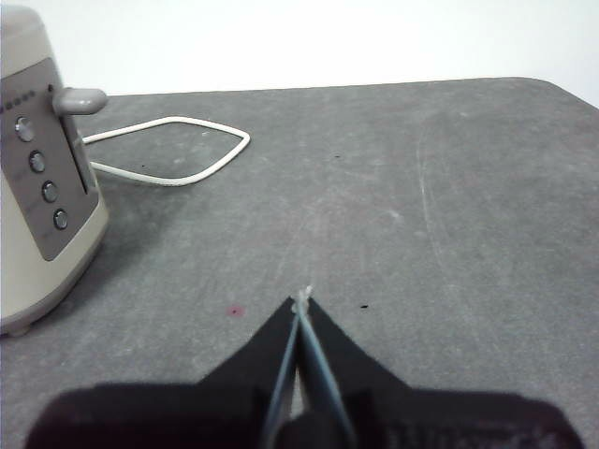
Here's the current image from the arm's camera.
In the end effector's own frame, reaching the button located at (23,126) takes a move of 0.16 m to the left, 0.04 m up and 0.13 m forward.
Distance from the claw tips to the toaster is estimated at 0.22 m.
